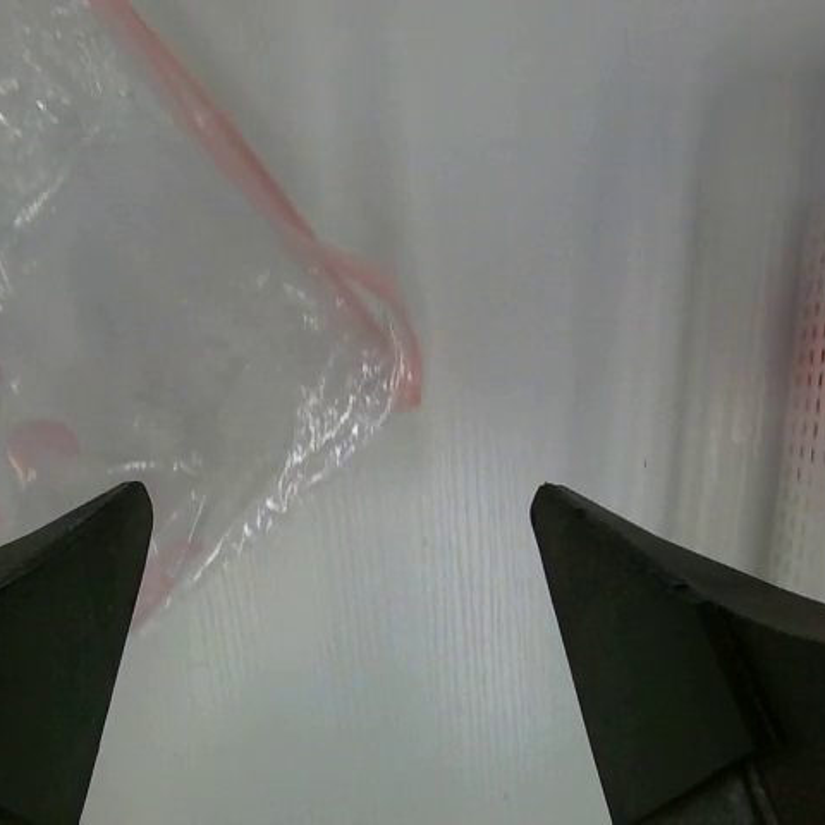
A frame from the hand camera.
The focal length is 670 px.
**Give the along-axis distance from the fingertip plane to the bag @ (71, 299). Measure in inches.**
7 in.

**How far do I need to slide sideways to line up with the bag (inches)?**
Left by 5 in.

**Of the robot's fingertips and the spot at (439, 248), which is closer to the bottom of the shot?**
The robot's fingertips.

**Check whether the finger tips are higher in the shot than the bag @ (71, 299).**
No.

